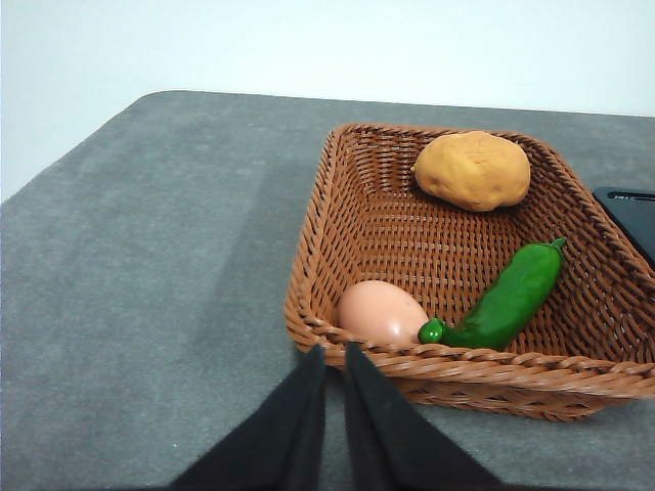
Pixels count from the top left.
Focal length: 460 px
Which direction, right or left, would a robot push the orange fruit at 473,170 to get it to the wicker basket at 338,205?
Left.
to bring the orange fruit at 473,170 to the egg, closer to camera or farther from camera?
Closer.
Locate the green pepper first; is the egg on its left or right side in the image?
Left.
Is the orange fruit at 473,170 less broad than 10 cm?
Yes.
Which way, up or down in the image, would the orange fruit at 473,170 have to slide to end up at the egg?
Down.
